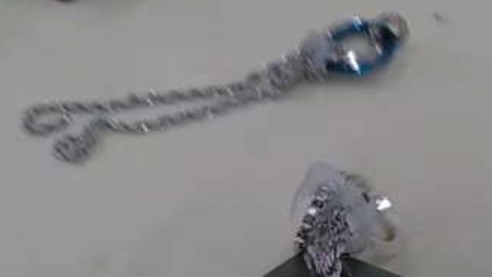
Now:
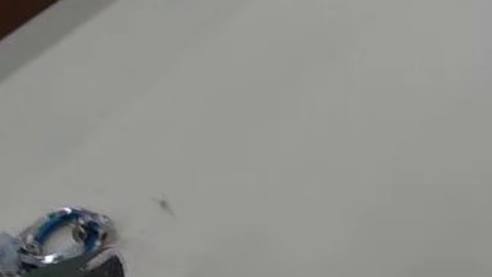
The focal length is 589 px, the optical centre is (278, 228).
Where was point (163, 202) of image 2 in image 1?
[439, 17]
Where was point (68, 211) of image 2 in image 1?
[353, 21]
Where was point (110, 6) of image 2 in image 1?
out of view
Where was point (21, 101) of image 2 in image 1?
out of view
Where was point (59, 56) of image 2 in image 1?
out of view
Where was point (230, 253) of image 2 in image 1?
out of view
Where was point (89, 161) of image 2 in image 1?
out of view
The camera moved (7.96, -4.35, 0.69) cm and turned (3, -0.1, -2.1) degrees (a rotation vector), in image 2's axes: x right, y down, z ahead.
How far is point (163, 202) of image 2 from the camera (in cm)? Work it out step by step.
In image 1: (439, 17)
Lens distortion: small
Without the rotation = (439, 17) rotated by (-3, 0.1, 2.1) degrees = (444, 57)
Disparity in x = 444 - 163 = 281 px
Pixels from centre = 444 - 278 = 166 px
Depth = (focal length * move right - pixels from centre * move ahead) / disparity = (589 * 7.96 - 166 * 0.69) / 281 = (4688.44 - 114.54) / 281 = 4573.9 / 281 = 16.3 cm
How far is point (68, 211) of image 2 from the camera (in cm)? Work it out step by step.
In image 1: (353, 21)
Lens distortion: small
Without the rotation = (353, 21) rotated by (-3, 0.1, 2.1) degrees = (360, 58)
Disparity in x = 360 - 68 = 292 px
Pixels from centre = 360 - 278 = 82 px
Depth = (focal length * move right - pixels from centre * move ahead) / disparity = (589 * 7.96 - 82 * 0.69) / 292 = (4688.44 - 56.58) / 292 = 4631.86 / 292 = 15.9 cm
